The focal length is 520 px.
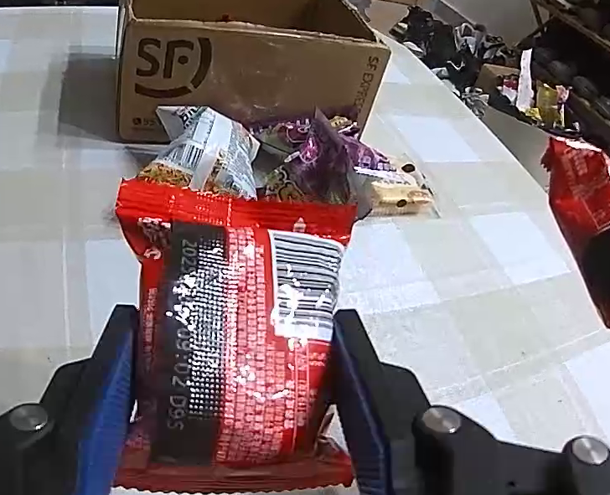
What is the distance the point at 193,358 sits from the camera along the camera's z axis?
0.103 metres

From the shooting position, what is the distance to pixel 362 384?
3.83 inches

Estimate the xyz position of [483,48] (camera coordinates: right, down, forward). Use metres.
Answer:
(0.926, -0.967, 2.336)

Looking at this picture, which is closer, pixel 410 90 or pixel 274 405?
pixel 274 405

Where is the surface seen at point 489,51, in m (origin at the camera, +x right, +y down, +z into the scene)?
(0.954, -0.947, 2.318)

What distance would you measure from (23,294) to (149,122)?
205mm

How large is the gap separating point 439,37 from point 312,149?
2151 mm

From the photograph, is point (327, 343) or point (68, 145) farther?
point (68, 145)

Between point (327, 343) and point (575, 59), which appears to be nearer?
point (327, 343)

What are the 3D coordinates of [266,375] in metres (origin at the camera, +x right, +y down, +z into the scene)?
(-0.008, 0.028, 0.107)

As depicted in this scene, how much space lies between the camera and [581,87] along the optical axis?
1943mm

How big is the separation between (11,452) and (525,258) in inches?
22.10

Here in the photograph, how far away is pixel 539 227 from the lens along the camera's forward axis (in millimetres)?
593

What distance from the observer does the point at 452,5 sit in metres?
3.021

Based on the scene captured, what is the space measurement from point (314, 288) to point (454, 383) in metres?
0.328

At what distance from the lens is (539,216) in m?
0.606

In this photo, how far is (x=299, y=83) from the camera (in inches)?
18.32

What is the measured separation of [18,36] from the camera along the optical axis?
0.566 metres

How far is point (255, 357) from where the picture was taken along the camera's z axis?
4.22 inches

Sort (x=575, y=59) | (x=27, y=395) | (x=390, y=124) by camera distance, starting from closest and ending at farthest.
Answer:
(x=27, y=395)
(x=390, y=124)
(x=575, y=59)

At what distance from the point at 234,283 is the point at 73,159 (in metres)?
0.407

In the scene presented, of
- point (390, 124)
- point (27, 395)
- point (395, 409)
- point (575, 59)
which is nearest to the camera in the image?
point (395, 409)

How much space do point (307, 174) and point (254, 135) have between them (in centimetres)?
6.5
